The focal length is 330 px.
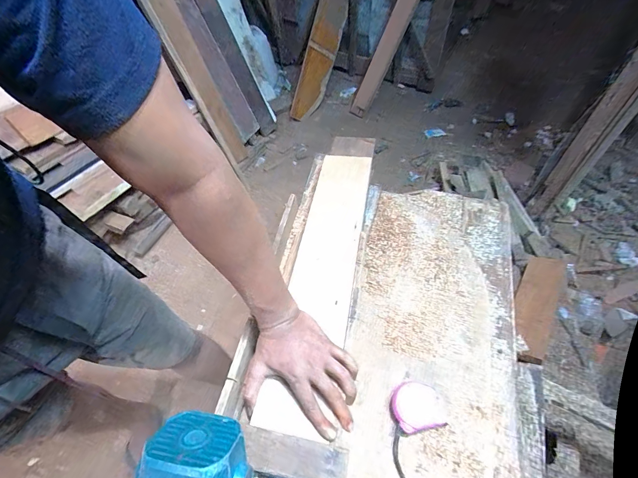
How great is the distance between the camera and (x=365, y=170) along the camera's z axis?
2.307 feet

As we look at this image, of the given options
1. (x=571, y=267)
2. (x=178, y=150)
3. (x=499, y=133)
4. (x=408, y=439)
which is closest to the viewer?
(x=178, y=150)

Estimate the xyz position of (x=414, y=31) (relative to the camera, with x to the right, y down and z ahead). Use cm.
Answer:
(63.0, -136.3, 213.6)

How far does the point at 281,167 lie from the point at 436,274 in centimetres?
143.4

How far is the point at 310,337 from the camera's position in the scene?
0.458 meters

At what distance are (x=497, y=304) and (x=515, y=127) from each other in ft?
6.472

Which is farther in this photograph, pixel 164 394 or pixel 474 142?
pixel 474 142

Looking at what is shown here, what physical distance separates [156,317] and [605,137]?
57.37 inches

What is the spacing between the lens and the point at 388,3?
220.7 centimetres

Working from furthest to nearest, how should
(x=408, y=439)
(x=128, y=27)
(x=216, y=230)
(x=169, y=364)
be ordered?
(x=169, y=364)
(x=408, y=439)
(x=216, y=230)
(x=128, y=27)

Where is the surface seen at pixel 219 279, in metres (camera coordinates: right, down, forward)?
(-0.425, 0.175, 1.392)

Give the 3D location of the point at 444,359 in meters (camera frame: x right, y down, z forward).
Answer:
(0.214, 0.206, 0.556)

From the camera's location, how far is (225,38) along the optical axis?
164.2cm

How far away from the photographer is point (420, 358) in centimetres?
56.1

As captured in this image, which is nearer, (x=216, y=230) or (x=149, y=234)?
(x=216, y=230)

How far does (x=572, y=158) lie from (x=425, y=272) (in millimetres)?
930

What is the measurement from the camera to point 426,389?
502mm

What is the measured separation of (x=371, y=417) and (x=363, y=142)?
0.620 meters

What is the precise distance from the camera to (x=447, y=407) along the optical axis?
1.675ft

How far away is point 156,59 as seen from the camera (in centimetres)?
24.4

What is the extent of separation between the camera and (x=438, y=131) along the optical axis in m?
2.057

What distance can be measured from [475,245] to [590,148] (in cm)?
77.5

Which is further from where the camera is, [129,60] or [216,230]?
[216,230]
